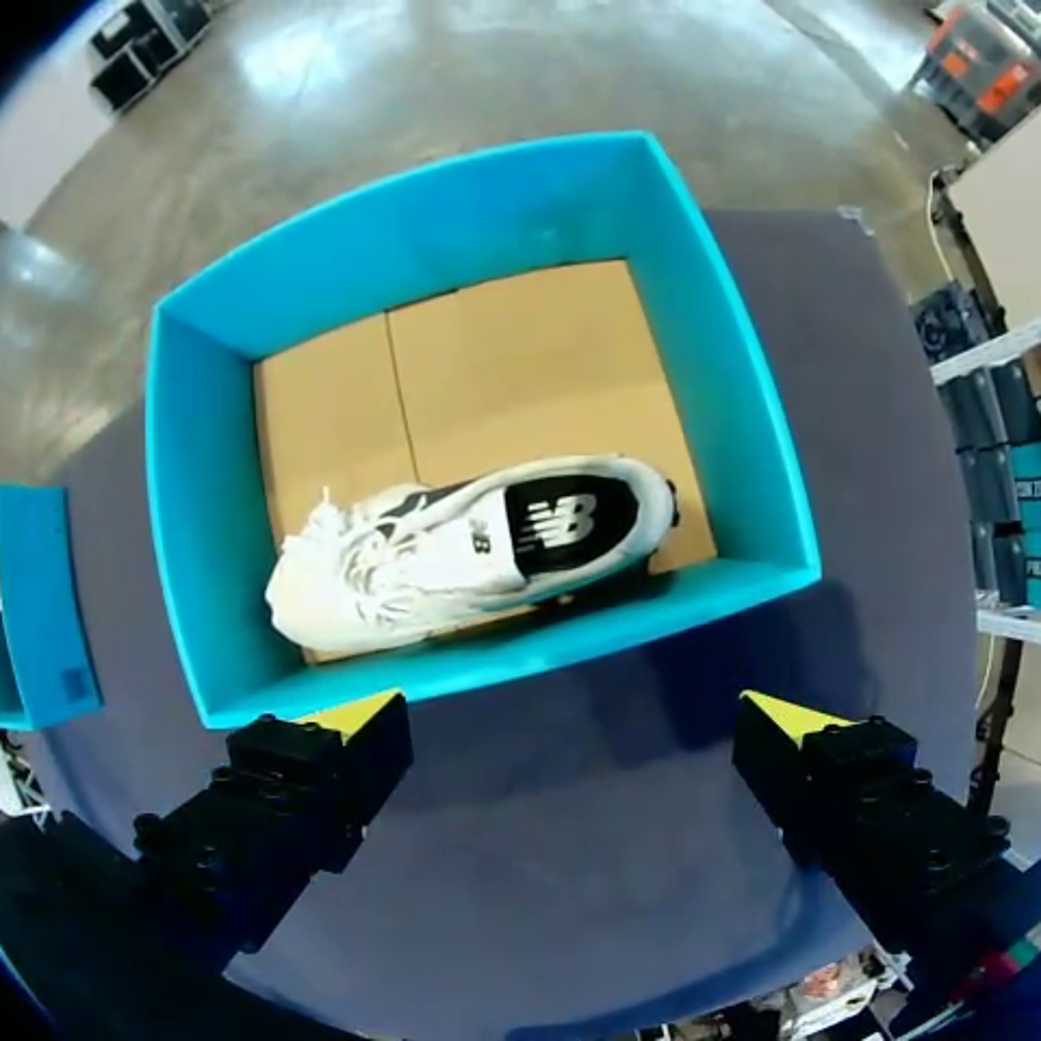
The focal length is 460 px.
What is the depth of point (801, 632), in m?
0.353
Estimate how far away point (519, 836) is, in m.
0.341
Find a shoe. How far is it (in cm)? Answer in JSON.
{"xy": [397, 569], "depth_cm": 24.4}
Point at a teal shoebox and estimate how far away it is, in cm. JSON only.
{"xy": [437, 228], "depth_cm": 25.8}
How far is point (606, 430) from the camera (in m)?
0.344
